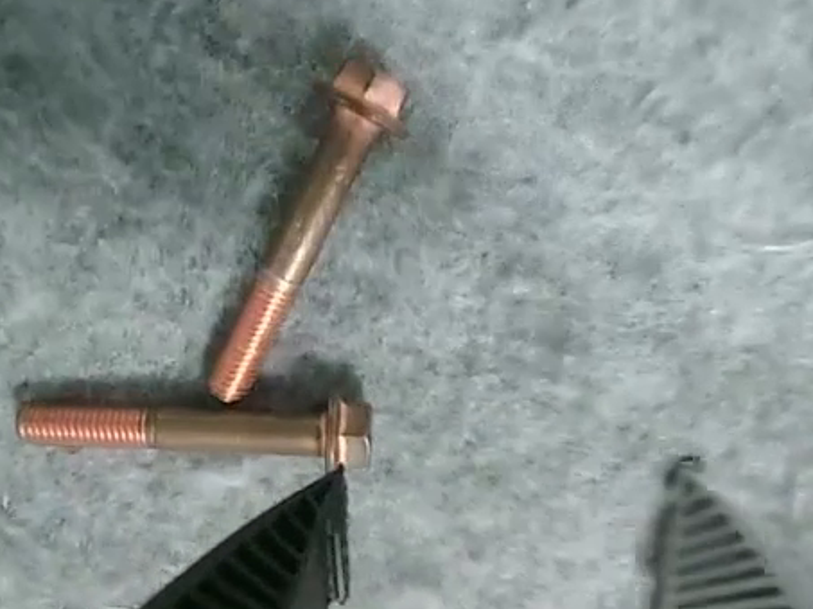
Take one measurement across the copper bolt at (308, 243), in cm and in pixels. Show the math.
Physical size ≈ 7.1 cm
Endpoints: (245, 395), (380, 72)
Apparent size = √((380 − 245)² + (395 − 72)²) = 350 px
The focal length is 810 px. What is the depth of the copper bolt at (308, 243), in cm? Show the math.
Depth = focal length × physical size ÷ apparent size = 810 × 7.1 ÷ 350 = 16.4 cm
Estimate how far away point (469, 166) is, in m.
0.174
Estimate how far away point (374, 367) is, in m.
0.180
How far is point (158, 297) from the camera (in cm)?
17.4
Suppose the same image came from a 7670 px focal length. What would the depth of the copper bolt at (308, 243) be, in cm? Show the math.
Depth = focal length × physical size ÷ apparent size = 7670 × 7.1 ÷ 350 = 155.6 cm
